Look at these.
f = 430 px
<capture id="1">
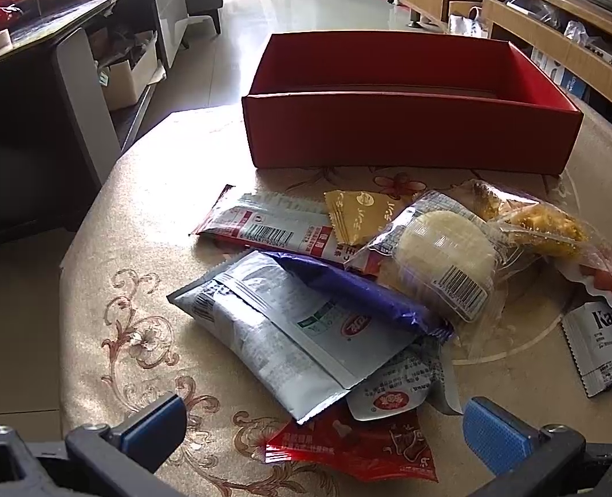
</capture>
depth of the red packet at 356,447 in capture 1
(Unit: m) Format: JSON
{"answer_m": 0.167}
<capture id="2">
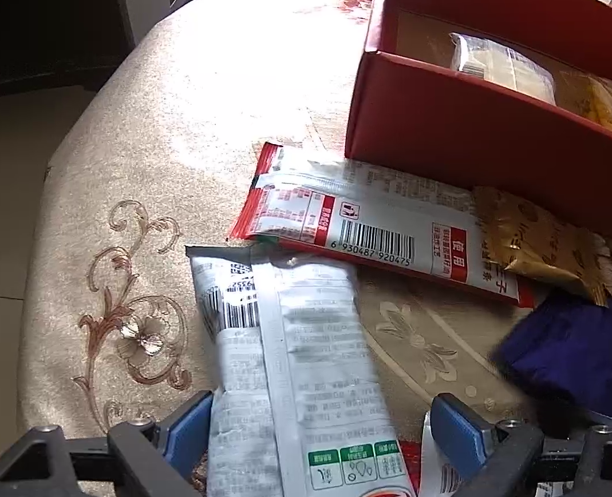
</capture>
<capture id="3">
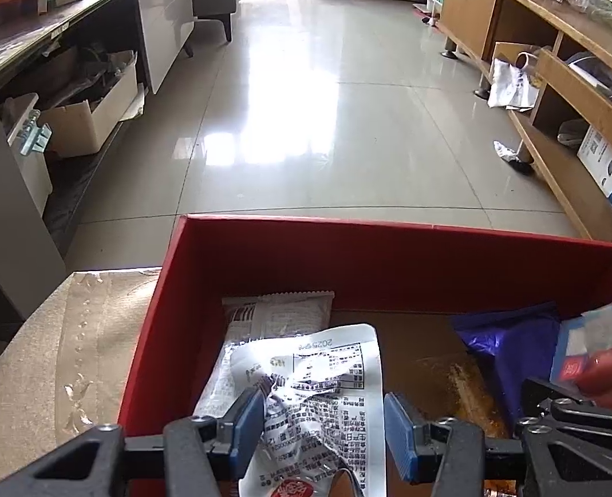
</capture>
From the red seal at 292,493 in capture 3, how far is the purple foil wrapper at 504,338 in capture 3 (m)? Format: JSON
{"answer_m": 0.128}
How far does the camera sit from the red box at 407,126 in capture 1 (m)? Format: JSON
{"answer_m": 0.317}
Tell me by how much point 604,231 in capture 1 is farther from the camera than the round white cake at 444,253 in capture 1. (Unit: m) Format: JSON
{"answer_m": 0.067}
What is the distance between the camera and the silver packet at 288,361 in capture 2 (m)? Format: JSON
{"answer_m": 0.131}
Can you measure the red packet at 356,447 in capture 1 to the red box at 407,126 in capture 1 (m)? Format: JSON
{"answer_m": 0.241}
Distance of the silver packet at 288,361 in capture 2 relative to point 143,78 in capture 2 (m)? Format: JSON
{"answer_m": 0.195}
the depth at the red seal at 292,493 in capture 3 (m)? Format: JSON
{"answer_m": 0.134}
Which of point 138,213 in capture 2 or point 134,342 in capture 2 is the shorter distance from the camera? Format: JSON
{"answer": "point 134,342 in capture 2"}
